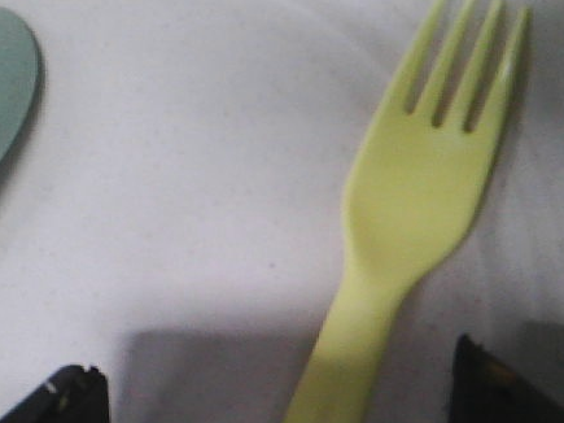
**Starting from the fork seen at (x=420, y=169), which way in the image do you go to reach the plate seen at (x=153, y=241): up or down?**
down

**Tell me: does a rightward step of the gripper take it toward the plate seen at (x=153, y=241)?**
no

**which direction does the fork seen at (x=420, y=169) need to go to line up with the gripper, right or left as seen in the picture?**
left

